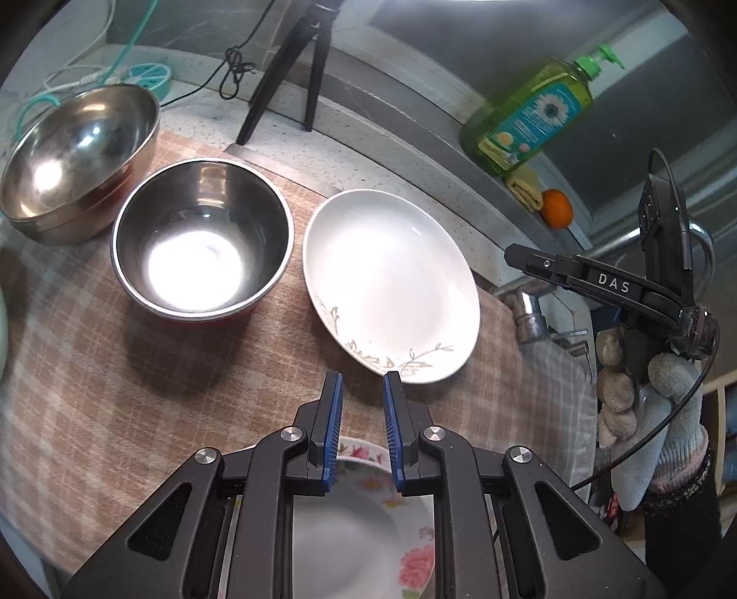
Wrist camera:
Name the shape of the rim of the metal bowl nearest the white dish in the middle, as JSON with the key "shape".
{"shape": "round"}

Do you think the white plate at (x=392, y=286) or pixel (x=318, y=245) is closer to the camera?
Pixel (x=318, y=245).

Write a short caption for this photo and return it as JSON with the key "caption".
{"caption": "A gripper over a checked cloth with metal bowls and floral dishes beside a sink"}

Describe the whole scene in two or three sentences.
A dark gripper with blue-lined jaws reaches over a counter covered with a brown checked cloth, where two metal bowls and two white dishes with floral patterns sit. A green soap bottle and an orange round object rest on a ledge near a faucet. On the right, a gloved hand is next to a black device marked DAS.

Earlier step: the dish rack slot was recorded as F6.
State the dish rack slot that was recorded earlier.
Slot F6

